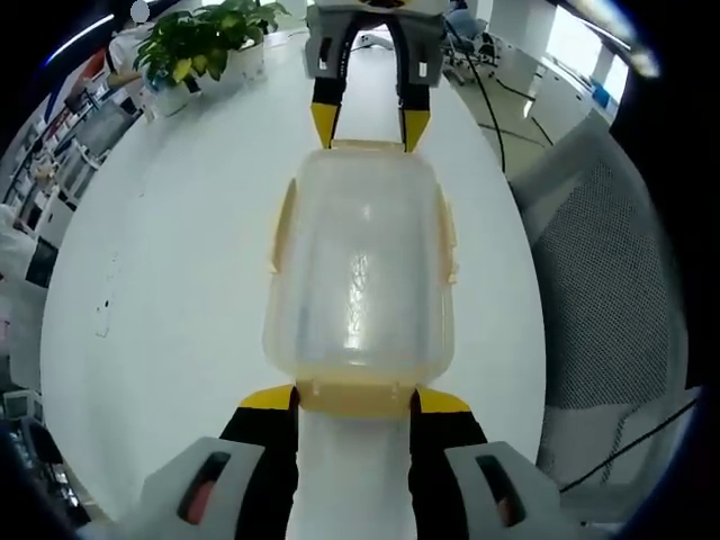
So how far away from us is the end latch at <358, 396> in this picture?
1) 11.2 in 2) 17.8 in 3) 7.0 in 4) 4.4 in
4)
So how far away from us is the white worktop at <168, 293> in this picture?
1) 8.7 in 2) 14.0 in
1)
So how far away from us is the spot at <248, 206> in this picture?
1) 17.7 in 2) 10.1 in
2)
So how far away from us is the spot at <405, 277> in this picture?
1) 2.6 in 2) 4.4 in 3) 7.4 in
3)
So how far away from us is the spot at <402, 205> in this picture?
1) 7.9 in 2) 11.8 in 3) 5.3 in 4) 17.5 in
1)
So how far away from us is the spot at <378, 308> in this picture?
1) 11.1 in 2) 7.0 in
2)
